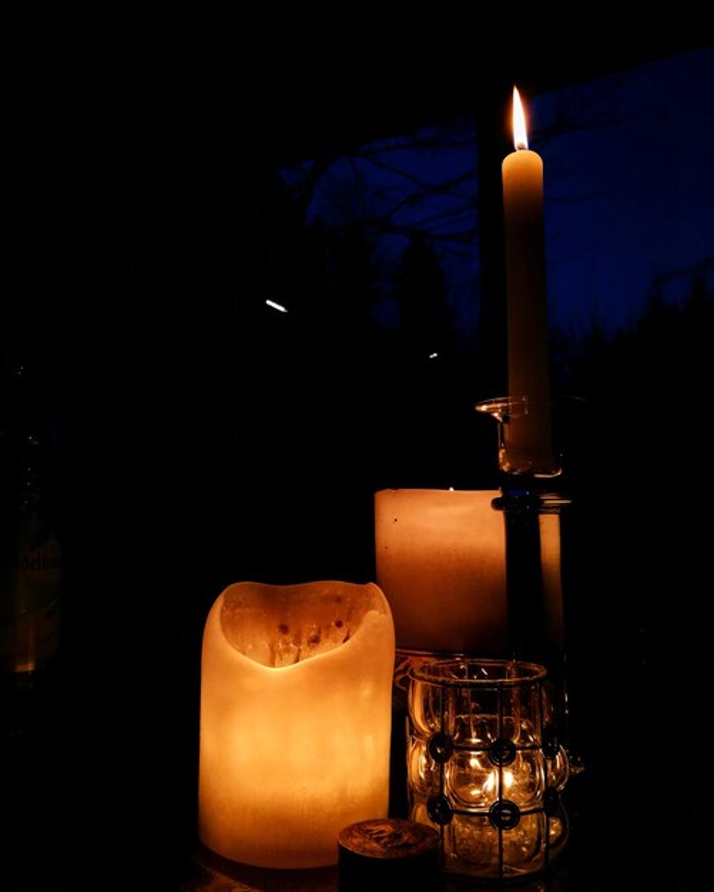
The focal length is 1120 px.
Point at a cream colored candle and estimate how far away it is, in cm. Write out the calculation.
Location: (525, 302)
Endpoints: (516, 91), (530, 470)
Size in pixels = sqrt((530 - 516)^2 + (470 - 91)^2) = 379 px
True size ≈ 17.9 cm
Distance = focal length * true size / size in pixels = 1120 * 17.9 / 379 = 52.9 cm
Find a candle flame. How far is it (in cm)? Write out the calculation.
Location: (519, 123)
Endpoints: (516, 87), (522, 147)
Size in pixels = sqrt((522 - 516)^2 + (147 - 87)^2) = 60 px
True size ≈ 3.1 cm
Distance = focal length * true size / size in pixels = 1120 * 3.1 / 60 = 57.9 cm
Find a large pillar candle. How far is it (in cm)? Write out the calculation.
Location: (292, 720)
Endpoints: (272, 865), (312, 583)
Size in pixels = sqrt((312 - 272)^2 + (865 - 583)^2) = 285 px
True size ≈ 12.7 cm
Distance = focal length * true size / size in pixels = 1120 * 12.7 / 285 = 49.9 cm
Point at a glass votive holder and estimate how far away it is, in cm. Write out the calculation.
Location: (488, 765)
Endpoints: (465, 660), (510, 879)
Size in pixels = sqrt((510 - 465)^2 + (879 - 660)^2) = 224 px
True size ≈ 10.2 cm
Distance = focal length * true size / size in pixels = 1120 * 10.2 / 224 = 51.0 cm
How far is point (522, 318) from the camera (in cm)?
52.7
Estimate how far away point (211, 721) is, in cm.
51.0
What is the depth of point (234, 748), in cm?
50.0
